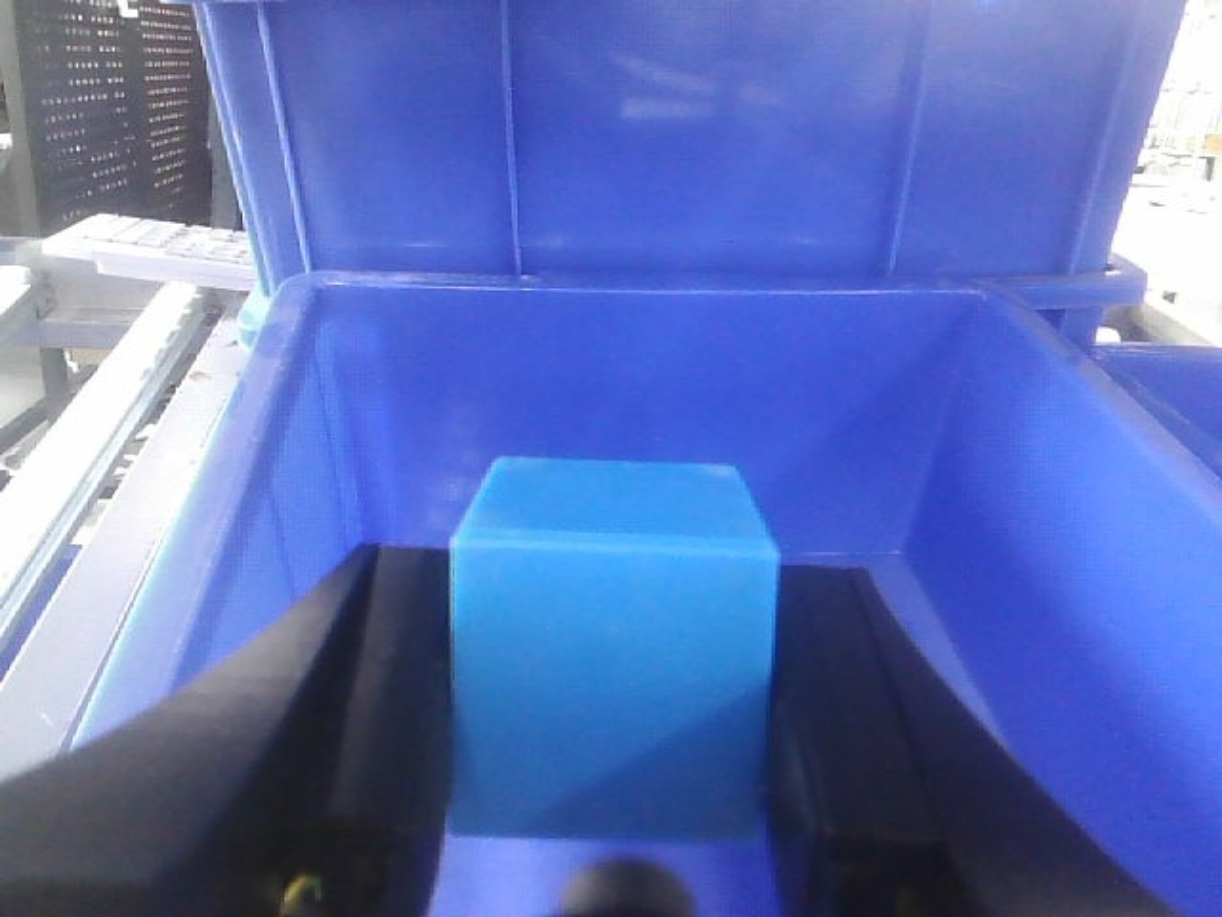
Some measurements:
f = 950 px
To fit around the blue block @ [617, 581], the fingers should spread 3.4 cm.
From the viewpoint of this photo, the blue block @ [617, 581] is 10.1 cm away.
